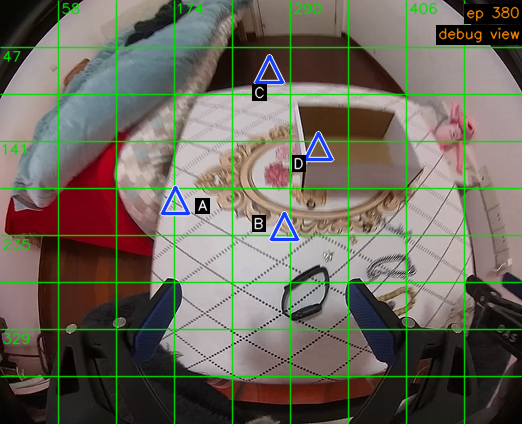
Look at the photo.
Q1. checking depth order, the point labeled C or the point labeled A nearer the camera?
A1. I'd say the point labeled A.

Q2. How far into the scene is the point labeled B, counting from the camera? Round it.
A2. I'd say 27 centimeters.

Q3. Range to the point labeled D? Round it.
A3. 31 centimeters.

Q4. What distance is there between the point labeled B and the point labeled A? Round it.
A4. 18 centimeters

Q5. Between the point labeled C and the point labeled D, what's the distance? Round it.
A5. It comes to 126 centimeters.

